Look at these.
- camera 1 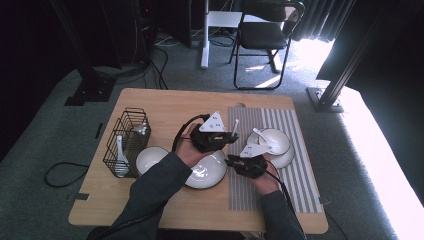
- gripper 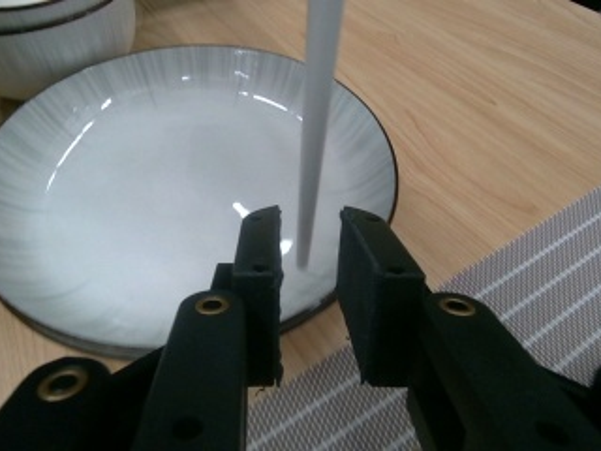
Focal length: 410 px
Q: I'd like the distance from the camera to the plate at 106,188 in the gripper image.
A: 7.6 in
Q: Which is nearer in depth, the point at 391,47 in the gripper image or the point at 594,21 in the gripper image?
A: The point at 391,47 in the gripper image
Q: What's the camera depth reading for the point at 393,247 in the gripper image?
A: 3.3 in
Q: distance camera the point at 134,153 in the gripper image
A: 8.2 in
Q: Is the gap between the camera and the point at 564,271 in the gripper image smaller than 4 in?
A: No
